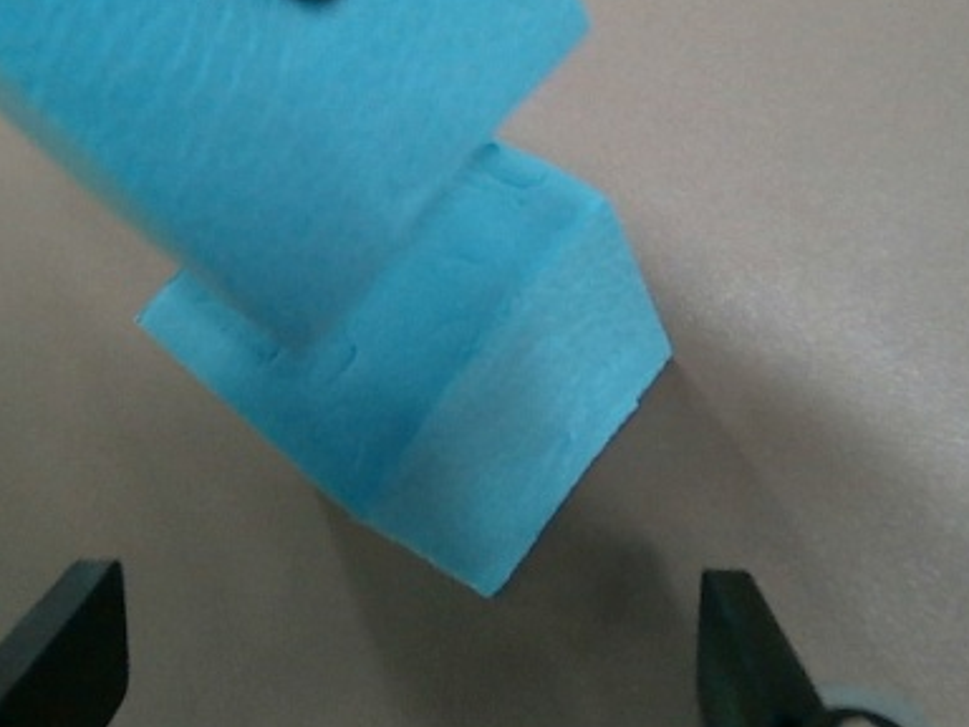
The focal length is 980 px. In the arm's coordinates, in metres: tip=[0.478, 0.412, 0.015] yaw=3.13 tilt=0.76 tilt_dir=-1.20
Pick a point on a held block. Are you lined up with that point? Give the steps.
Held block: at (177, 3)
Spot straight below the gripper: (475, 620)
Offset right in the picture ≈ 0.018 m (measured in the arm's xy plane; from this camera angle, the point appears left of the landing spot)
Offset up in the picture ≈ 0.030 m
Picture right, in the arm's axes = (cos(yaw), sin(yaw)) = (cos(3.13), sin(3.13)) = (-1.000, 0.012)
Picture up, in the arm's axes = (-sin(yaw), cos(yaw)) = (-0.012, -1.000)
Move = offset right · picture right + offset up · picture up = 0.018 · (-1.000, 0.012) + 0.030 · (-0.012, -1.000) = (-0.018, -0.030) m
Target = tip + move = (0.478, 0.412) + (-0.018, -0.030) = (0.460, 0.382) m
Distance to move = √((-0.018)² + (-0.030)²) = 0.035 m
Lined up (within 0.02 m)? 0.035 ≥ 0.02, so no
